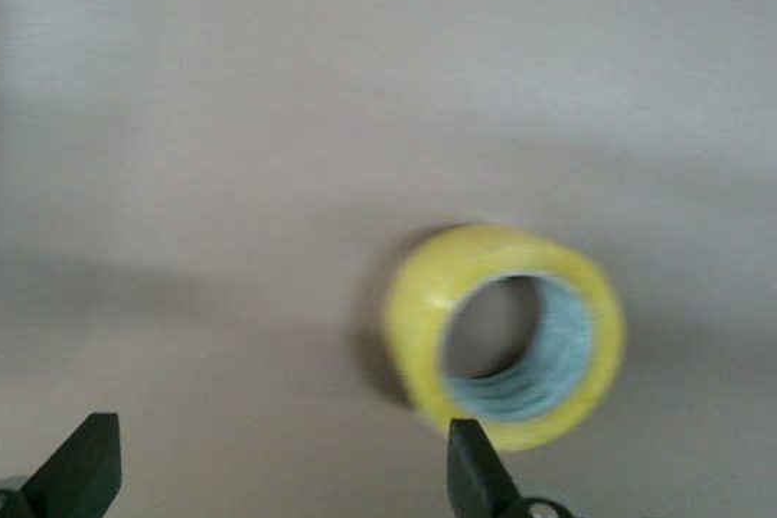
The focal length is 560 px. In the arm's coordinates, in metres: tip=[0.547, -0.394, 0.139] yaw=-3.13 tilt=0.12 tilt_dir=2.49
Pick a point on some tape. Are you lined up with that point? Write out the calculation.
Tape: at (541, 397)
Where the gripper would land: (276, 310)
Error right in the image ≈ 0.135 m
Error up in the image ≈ -0.043 m
Image right, in the arm's axes = (cos(yaw), sin(yaw)) = (cos(-3.13), sin(-3.13)) = (-1.000, -0.012)
Image up, in the arm's axes = (-sin(yaw), cos(yaw)) = (0.012, -1.000)
Move = error right × image right + error up × image up = 0.135 × (-1.000, -0.012) + (-0.043) × (0.012, -1.000) = (-0.136, 0.041) m
Target = tip + move = (0.547, -0.394) + (-0.136, 0.041) = (0.411, -0.353) m
Distance to move = √((-0.136)² + 0.041²) = 0.142 m
Lined up (within 0.02 m)? 0.142 ≥ 0.02, so no
